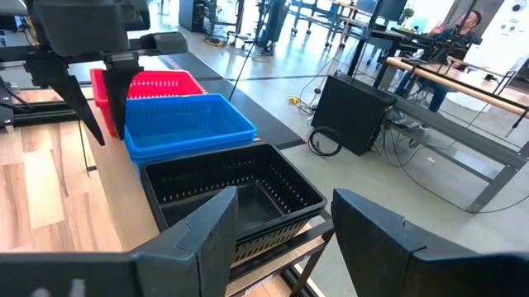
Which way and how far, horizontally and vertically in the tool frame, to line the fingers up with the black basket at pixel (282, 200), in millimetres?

right by 12 mm and down by 113 mm

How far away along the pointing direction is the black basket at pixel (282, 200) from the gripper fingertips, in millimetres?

182 mm

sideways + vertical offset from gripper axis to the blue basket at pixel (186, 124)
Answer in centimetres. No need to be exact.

left by 13 cm and down by 5 cm

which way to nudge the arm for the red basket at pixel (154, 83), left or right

left

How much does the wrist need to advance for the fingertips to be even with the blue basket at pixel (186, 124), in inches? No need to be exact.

12 in

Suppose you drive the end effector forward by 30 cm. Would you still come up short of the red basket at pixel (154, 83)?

yes

